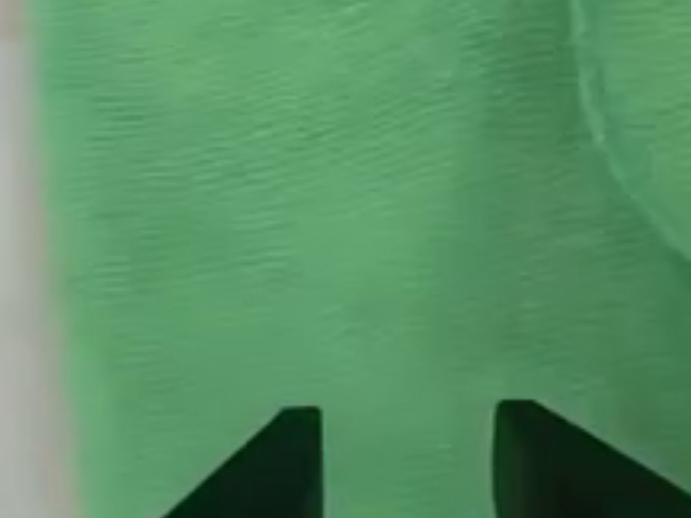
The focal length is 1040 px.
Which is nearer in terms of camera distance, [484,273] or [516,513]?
[516,513]

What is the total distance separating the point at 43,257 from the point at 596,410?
0.380ft

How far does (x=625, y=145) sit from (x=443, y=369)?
5.1 centimetres

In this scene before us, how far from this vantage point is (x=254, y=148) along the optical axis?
204mm

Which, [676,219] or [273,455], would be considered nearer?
[273,455]

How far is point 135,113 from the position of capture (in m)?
0.213

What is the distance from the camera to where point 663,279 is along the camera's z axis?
7.02 inches

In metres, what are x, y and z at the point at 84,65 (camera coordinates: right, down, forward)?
(-0.055, -0.041, 0.217)

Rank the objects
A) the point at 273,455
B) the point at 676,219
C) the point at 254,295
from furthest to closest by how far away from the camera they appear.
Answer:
the point at 254,295 → the point at 676,219 → the point at 273,455

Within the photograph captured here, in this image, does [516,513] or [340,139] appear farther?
[340,139]

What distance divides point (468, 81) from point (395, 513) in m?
0.080

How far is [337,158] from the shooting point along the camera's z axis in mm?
199

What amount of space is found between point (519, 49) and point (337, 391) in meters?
0.071

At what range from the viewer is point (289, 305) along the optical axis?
198mm

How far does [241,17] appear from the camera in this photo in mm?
208

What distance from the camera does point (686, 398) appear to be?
0.175 m

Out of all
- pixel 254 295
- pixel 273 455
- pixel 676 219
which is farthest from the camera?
pixel 254 295

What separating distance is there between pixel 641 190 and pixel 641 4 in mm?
33

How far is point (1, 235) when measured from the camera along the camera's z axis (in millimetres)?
220

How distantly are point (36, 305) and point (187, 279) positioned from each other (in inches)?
1.38

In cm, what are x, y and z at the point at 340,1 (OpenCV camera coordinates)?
(-0.1, -5.0, 20.2)

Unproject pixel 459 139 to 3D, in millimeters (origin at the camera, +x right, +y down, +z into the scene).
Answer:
(21, -22, 192)

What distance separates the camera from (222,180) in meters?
0.205
